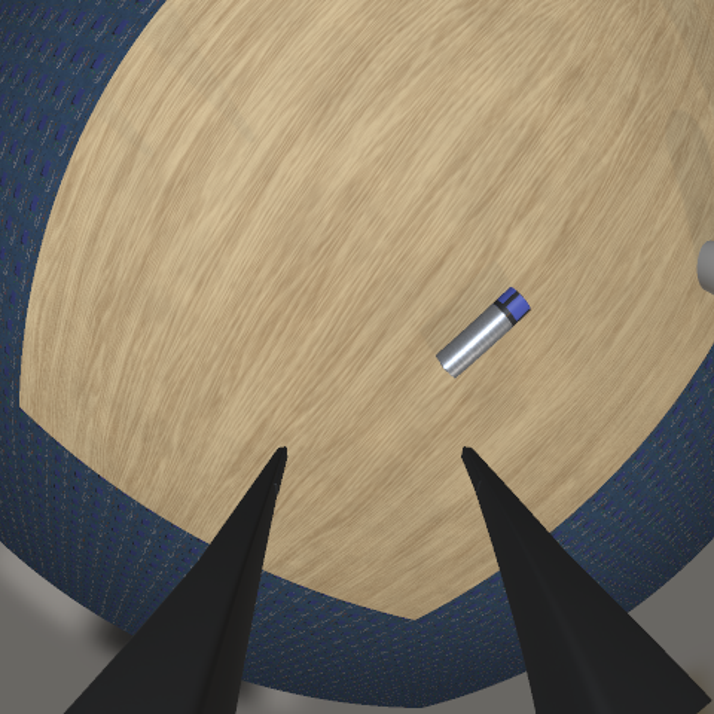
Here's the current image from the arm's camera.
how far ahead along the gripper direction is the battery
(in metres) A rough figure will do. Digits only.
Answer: 0.10
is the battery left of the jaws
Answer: no
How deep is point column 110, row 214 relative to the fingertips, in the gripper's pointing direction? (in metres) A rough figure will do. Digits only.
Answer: 0.13
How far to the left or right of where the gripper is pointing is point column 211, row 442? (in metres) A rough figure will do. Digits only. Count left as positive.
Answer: +0.13
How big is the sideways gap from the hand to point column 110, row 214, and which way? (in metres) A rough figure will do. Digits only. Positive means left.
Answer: +0.19
